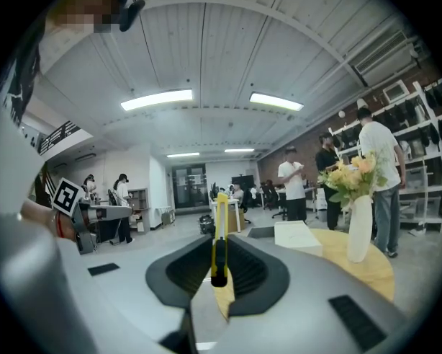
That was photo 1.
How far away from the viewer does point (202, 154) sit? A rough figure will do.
4.9 m.
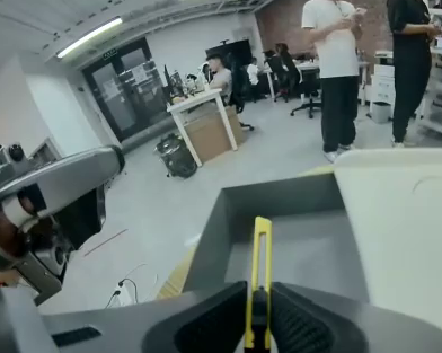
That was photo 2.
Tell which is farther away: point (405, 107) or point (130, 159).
Point (130, 159).
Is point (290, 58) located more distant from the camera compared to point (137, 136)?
No.
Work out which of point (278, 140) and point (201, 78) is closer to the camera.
Point (278, 140).
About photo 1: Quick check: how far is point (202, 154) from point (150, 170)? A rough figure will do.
2.4 m.
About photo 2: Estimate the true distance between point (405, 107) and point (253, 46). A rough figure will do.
4.6 m.
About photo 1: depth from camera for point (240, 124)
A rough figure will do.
3.2 m.
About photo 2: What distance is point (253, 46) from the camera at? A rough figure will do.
4.3 m.
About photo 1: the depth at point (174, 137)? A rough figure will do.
3.5 m.
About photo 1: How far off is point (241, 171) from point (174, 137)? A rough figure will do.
3.6 m.
